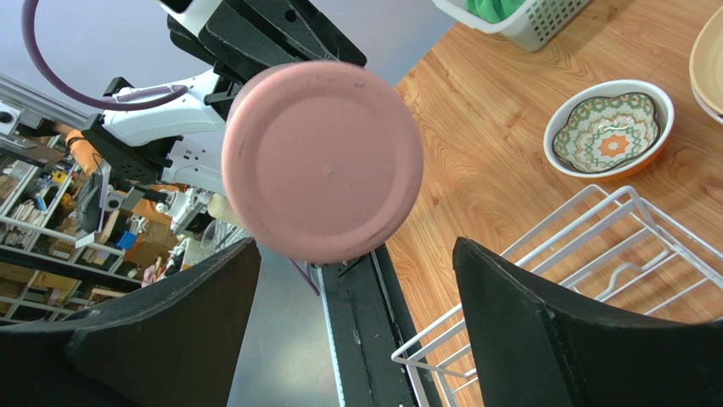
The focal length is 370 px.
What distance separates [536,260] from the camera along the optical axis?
431mm

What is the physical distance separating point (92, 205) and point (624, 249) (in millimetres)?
945

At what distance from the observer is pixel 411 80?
0.782m

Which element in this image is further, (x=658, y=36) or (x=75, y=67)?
(x=75, y=67)

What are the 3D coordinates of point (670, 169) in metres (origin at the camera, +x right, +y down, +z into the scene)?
(0.321, -0.032, 0.371)

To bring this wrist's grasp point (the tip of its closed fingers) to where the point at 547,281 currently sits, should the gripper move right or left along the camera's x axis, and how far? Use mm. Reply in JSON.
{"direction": "right", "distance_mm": 51}

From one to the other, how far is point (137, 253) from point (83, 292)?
76.0 cm

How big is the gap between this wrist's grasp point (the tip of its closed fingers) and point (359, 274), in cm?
50.5

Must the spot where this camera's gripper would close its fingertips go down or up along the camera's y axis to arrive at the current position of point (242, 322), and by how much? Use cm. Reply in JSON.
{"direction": "down", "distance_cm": 2.5}

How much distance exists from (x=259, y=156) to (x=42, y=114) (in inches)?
35.79

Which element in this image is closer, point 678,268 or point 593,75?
point 678,268

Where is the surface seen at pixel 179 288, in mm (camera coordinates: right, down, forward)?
(-44, 22, 90)

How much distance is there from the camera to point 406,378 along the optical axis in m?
0.492

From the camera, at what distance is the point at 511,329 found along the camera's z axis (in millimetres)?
92

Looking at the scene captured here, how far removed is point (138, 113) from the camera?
0.436 meters

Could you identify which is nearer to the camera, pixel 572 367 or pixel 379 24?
pixel 572 367

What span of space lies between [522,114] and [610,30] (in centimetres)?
15.0

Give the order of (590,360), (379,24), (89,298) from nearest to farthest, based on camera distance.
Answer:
(590,360) → (379,24) → (89,298)

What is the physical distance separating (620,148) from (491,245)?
0.597 ft

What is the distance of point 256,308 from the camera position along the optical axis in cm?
85.0

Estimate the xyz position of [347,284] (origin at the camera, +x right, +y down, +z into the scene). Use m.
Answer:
(-0.017, 0.149, 0.651)

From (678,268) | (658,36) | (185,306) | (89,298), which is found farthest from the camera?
(89,298)

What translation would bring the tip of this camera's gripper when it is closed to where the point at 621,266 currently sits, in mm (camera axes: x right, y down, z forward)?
(263, 48, 210)

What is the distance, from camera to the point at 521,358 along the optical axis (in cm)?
8.7

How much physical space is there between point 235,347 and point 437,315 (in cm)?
42.0

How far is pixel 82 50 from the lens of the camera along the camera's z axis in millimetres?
704

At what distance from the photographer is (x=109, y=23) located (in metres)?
0.683
